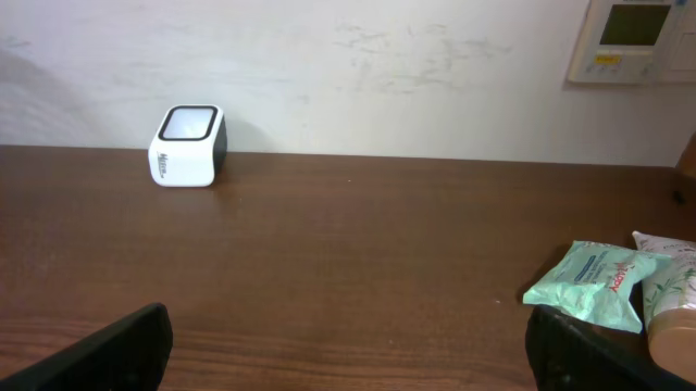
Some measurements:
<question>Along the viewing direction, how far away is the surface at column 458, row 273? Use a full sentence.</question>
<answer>Relative to the camera, the surface at column 458, row 273 sits at a depth of 14.5 in.</answer>
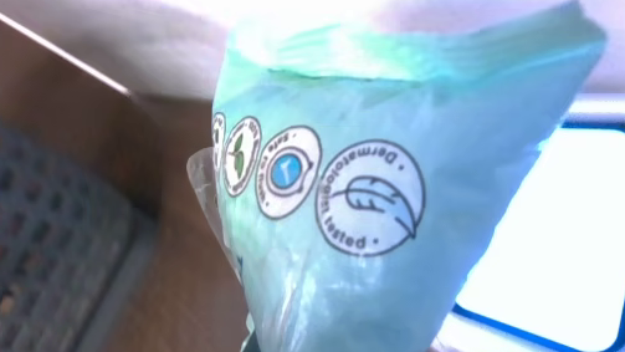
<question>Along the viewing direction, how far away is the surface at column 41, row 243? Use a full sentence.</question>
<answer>Relative to the camera, the surface at column 41, row 243 sits at a depth of 15.5 in.</answer>
